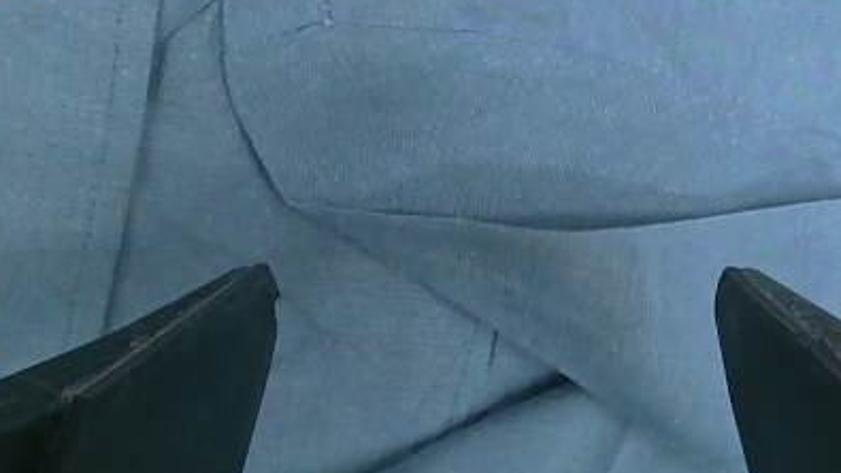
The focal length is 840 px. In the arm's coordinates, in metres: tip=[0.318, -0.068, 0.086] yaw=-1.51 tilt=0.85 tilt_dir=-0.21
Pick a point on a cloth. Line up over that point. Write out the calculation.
Cloth: at (471, 69)
Spot straight below the gripper: (427, 235)
Offset right in the picture ≈ 0.013 m
Offset up in the picture ≈ 0.043 m
Picture right, in the arm's axes = (cos(yaw), sin(yaw)) = (cos(-1.51), sin(-1.51)) = (0.061, -0.998)
Picture up, in the arm's axes = (-sin(yaw), cos(yaw)) = (0.998, 0.061)
Move = offset right × picture right + offset up × picture up = 0.013 × (0.061, -0.998) + 0.043 × (0.998, 0.061) = (0.044, -0.010) m
Target = tip + move = (0.318, -0.068) + (0.044, -0.010) = (0.362, -0.078) m
Length of the move = √(0.044² + (-0.010)²) = 0.045 m
Lined up before the move (within 0.02 m)? 0.045 ≥ 0.02, so no
